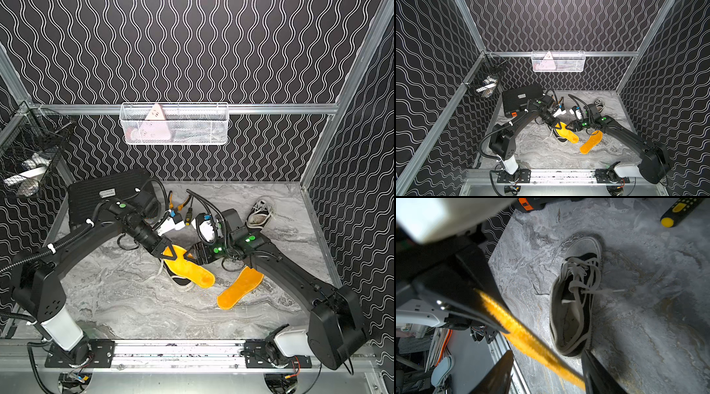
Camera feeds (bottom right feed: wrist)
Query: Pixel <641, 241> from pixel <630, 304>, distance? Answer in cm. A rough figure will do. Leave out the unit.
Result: 12
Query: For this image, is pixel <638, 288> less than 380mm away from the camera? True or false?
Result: true
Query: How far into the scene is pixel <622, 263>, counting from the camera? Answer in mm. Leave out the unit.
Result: 225
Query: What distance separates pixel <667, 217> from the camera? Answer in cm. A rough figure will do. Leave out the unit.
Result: 18
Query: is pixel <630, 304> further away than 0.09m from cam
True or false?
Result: true
